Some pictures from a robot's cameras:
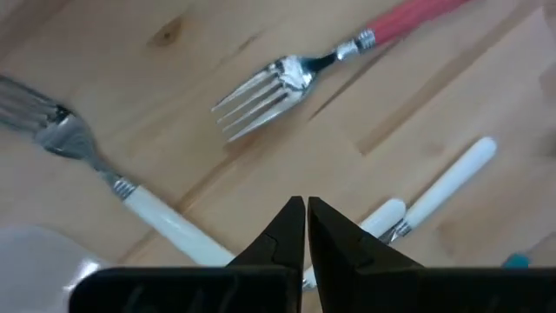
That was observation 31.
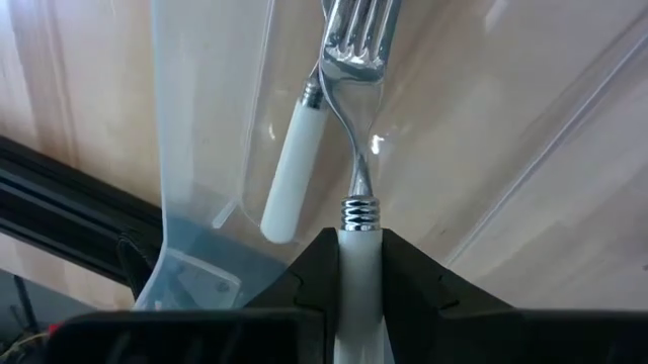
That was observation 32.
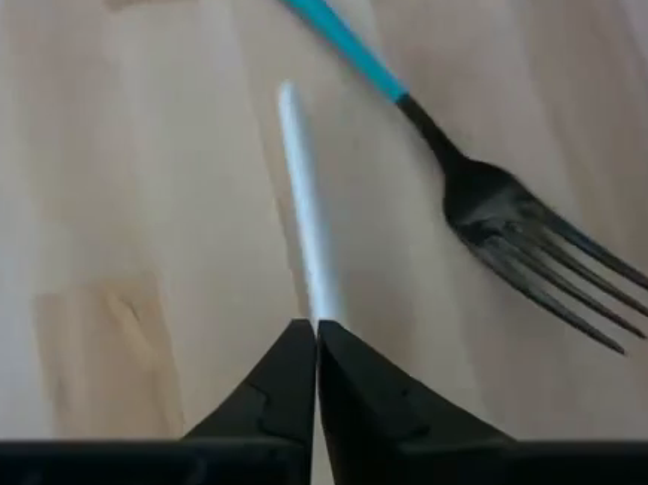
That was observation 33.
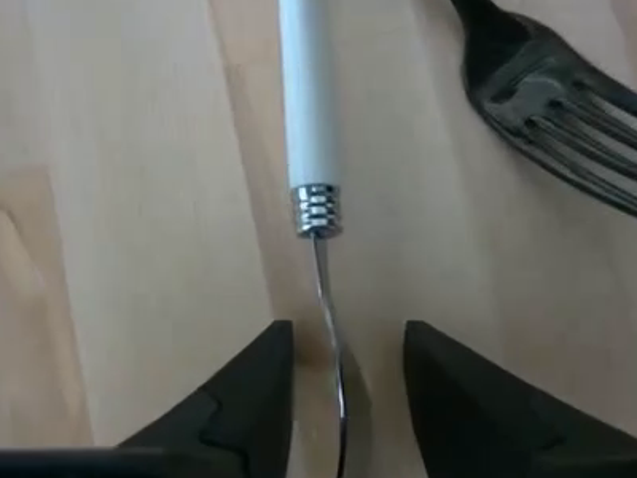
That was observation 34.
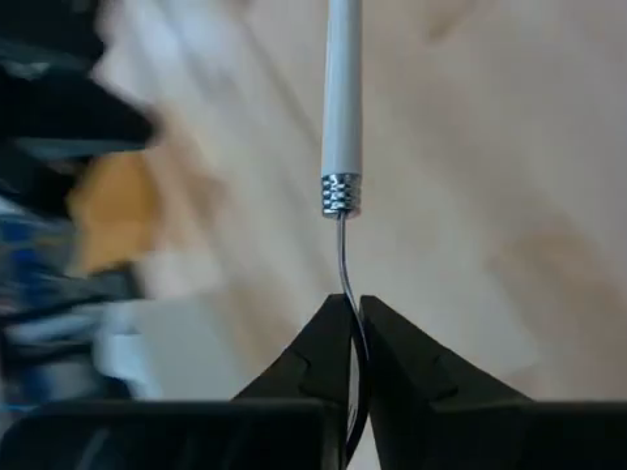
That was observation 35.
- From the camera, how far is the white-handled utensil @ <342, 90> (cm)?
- about 10.1cm
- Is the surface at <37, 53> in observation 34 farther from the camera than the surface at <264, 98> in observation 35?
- nope
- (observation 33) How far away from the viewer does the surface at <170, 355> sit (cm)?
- about 14.9cm
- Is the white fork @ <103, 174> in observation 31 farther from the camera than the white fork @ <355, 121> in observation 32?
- yep
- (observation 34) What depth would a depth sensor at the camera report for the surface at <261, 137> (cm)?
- about 11.5cm
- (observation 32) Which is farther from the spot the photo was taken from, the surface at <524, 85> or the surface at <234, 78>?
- the surface at <234, 78>
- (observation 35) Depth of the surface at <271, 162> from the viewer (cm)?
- about 31.0cm
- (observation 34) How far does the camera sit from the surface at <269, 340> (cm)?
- about 9.3cm
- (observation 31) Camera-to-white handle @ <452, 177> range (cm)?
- about 19.7cm
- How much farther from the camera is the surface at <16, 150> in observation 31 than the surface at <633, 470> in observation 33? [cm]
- 10.0cm
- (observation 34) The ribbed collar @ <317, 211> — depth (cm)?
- about 10.6cm
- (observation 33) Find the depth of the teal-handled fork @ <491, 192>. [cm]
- about 15.4cm
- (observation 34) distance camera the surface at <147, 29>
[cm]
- about 11.8cm
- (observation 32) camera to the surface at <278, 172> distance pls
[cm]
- about 15.1cm
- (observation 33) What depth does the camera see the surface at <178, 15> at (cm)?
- about 16.5cm
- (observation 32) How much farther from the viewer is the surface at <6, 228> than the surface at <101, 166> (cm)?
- about 3.3cm
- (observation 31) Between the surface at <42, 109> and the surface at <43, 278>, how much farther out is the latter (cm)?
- about 2.2cm
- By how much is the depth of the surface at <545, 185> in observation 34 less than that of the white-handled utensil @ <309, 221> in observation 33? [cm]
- 4.2cm
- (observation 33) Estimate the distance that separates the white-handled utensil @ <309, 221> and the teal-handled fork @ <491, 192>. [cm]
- about 5.6cm
